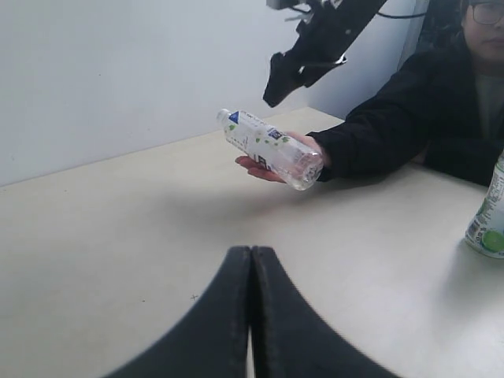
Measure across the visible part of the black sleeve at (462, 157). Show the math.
True size ≈ 7.9 cm
Endpoints: (457, 176), (468, 139)
Size in the image = √((468 − 457)² + (176 − 139)²) = 39 px
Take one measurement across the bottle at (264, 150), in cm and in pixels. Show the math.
True size ≈ 5.6 cm
Endpoints: (257, 162), (278, 130)
Size in the image = √((278 − 257)² + (162 − 130)²) = 38 px
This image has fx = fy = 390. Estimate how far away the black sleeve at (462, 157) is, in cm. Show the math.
Depth = focal length × true size ÷ size in the image = 390 × 7.9 ÷ 39 = 79.0 cm
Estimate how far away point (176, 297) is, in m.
0.458
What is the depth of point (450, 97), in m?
0.784
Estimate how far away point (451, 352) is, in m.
0.419
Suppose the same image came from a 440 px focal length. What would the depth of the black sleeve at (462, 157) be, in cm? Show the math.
Depth = focal length × true size ÷ size in the image = 440 × 7.9 ÷ 39 = 89.1 cm
